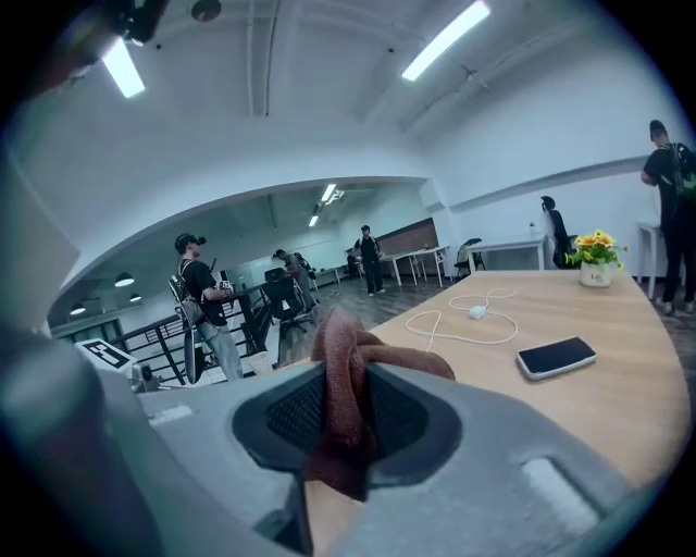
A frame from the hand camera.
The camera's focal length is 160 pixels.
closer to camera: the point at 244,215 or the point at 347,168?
the point at 347,168
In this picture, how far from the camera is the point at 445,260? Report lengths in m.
about 3.07 m
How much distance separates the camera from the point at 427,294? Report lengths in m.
about 2.79 m
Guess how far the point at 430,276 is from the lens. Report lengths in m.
about 3.77 m
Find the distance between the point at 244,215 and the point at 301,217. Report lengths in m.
about 1.92 m
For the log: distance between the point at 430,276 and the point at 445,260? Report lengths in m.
about 0.77 m
